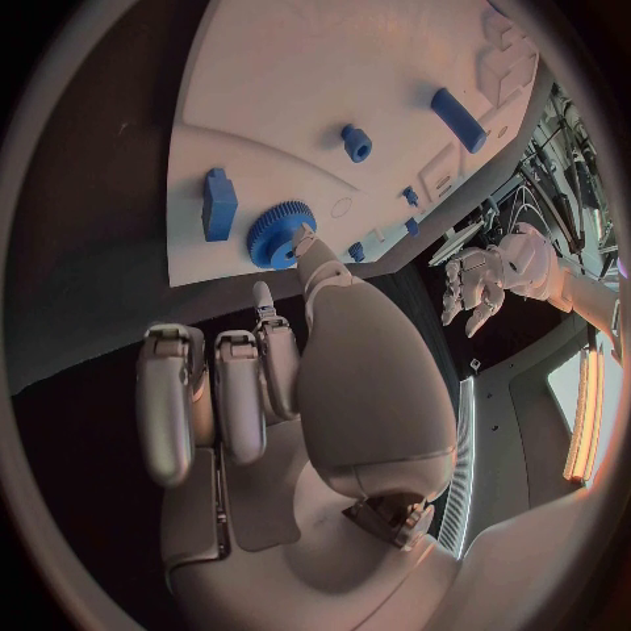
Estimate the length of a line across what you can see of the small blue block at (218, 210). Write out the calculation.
Physical span ≈ 3.1 cm
Edge pixels: (217, 241), (221, 168)
Apparent span = √((221 − 217)² + (241 − 168)²) = 73 px
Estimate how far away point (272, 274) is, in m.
0.205
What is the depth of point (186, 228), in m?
0.088
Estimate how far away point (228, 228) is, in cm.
7.8
